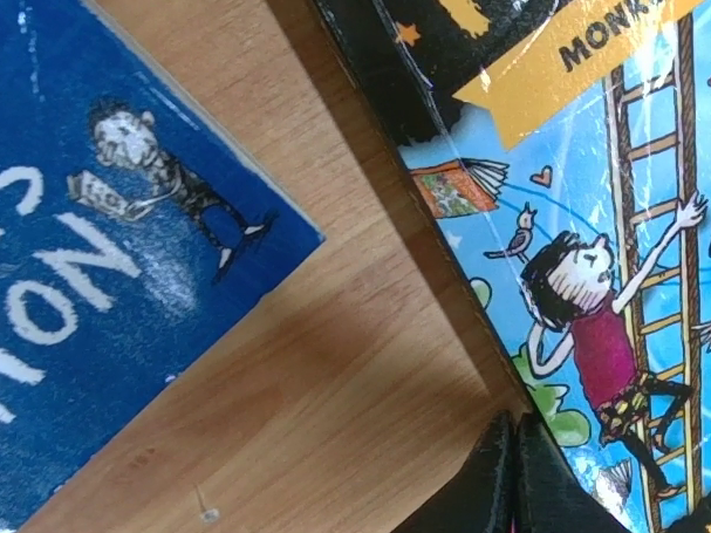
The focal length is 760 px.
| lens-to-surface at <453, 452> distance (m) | 0.147 |
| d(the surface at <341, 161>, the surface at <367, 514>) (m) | 0.067 |
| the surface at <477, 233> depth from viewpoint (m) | 0.118 |
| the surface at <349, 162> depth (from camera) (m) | 0.128 |
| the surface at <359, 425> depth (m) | 0.140 |
